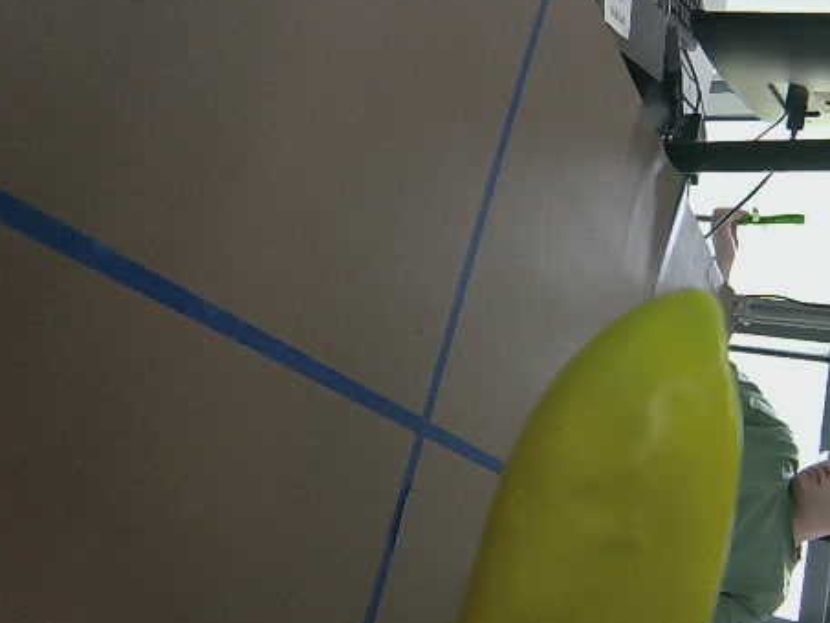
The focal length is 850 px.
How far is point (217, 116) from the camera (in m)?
0.369
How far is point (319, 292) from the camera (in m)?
0.440
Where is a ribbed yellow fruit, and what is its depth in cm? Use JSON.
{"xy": [601, 561], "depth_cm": 12.4}
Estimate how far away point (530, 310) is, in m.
0.667
